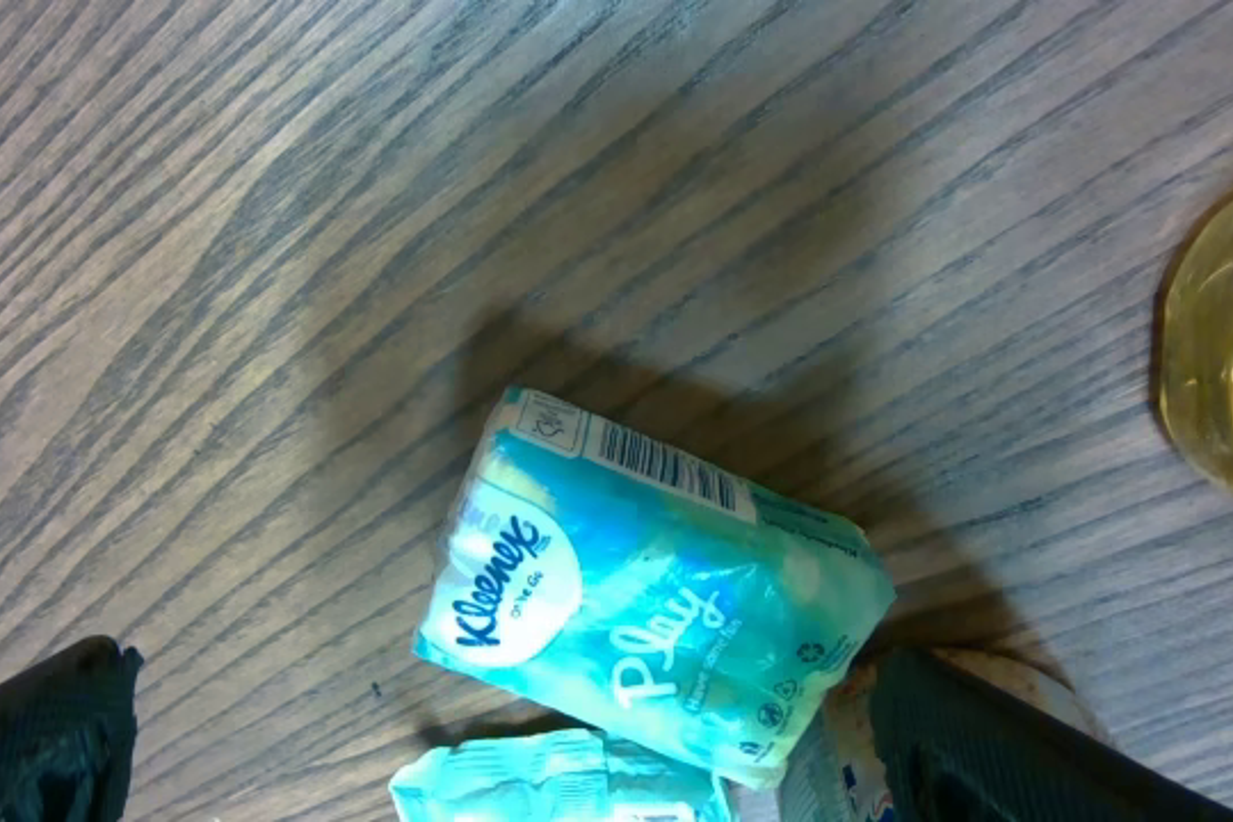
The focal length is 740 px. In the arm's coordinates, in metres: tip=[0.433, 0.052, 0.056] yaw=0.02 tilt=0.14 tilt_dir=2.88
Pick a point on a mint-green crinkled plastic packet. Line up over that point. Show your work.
Mint-green crinkled plastic packet: at (656, 597)
Spot straight below the gripper: (543, 558)
Gap right in the picture ≈ 0.019 m
Gap up in the picture ≈ -0.005 m
Picture right, in the arm's axes = (cos(yaw), sin(yaw)) = (cos(0.02), sin(0.02)) = (1.000, 0.020)
Picture up, in the arm's axes = (-sin(yaw), cos(yaw)) = (-0.020, 1.000)
Move = gap right × picture right + gap up × picture up = 0.019 × (1.000, 0.020) + (-0.005) × (-0.020, 1.000) = (0.019, -0.005) m
New position = tip + move = (0.433, 0.052) + (0.019, -0.005) = (0.452, 0.047) m
Distance to move = √(0.019² + (-0.005)²) = 0.01965 m
Lined up before moving (within 0.02 m)? 0.01965 < 0.02, so yes
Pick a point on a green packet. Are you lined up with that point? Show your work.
Green packet: at (565, 775)
Spot straight below the gripper: (543, 558)
Gap right in the picture ≈ 0.002 m
Gap up in the picture ≈ -0.085 m
Picture right, in the arm's axes = (cos(yaw), sin(yaw)) = (cos(0.02), sin(0.02)) = (1.000, 0.020)
Picture up, in the arm's axes = (-sin(yaw), cos(yaw)) = (-0.020, 1.000)
Move = gap right × picture right + gap up × picture up = 0.002 × (1.000, 0.020) + (-0.085) × (-0.020, 1.000) = (0.004, -0.085) m
New position = tip + move = (0.433, 0.052) + (0.004, -0.085) = (0.437, -0.033) m
Distance to move = √(0.004² + (-0.085)²) = 0.085 m
Lined up (within 0.02 m)? 0.085 ≥ 0.02, so no
